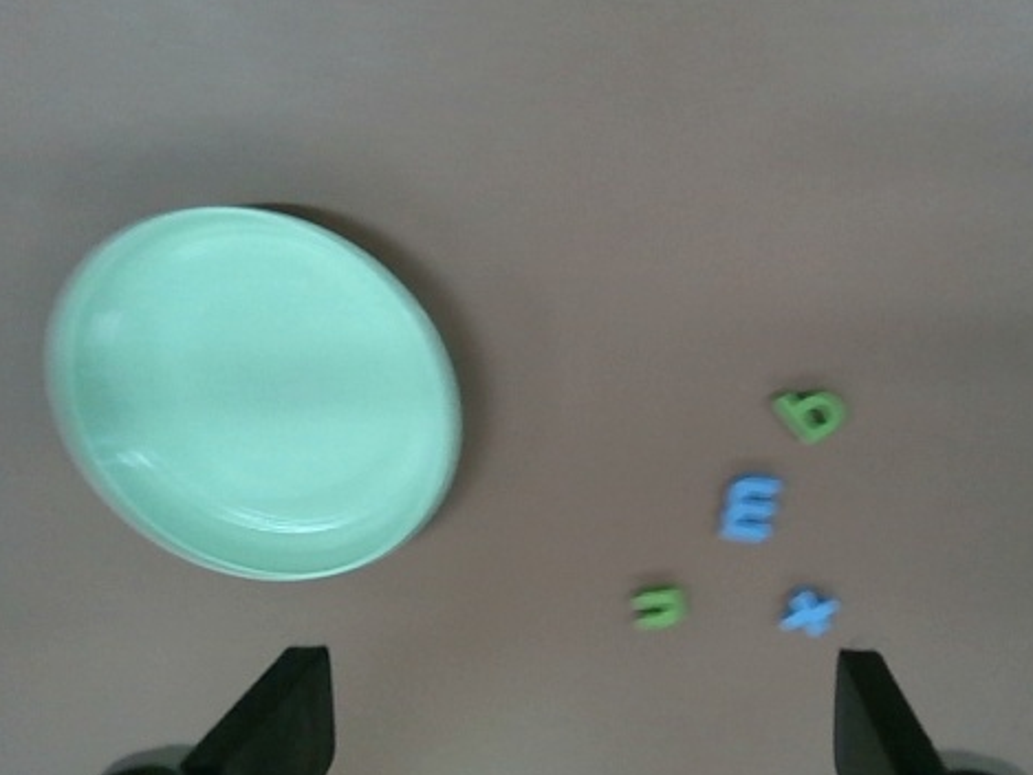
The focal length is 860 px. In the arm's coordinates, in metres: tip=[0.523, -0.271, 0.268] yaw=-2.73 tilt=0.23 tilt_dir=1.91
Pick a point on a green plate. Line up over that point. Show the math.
Green plate: pixel (256, 393)
Where the gripper would land: (624, 322)
Offset right in the picture ~ -0.192 m
Offset up in the picture ~ -0.033 m
Picture right, in the arm's axes = (cos(yaw), sin(yaw)) = (cos(-2.73), sin(-2.73)) = (-0.916, -0.400)
Picture up, in the arm's axes = (-sin(yaw), cos(yaw)) = (0.400, -0.916)
Move = offset right * picture right + offset up * picture up = -0.192 * (-0.916, -0.400) + (-0.033) * (0.400, -0.916) = (0.163, 0.107) m
Goal = tip + move = (0.523, -0.271) + (0.163, 0.107) = (0.686, -0.164) m
Length of the move = sqrt(0.163**2 + 0.107**2) = 0.195 m
Lined up before the move (within 0.02 m)? 0.195 >= 0.02, so no
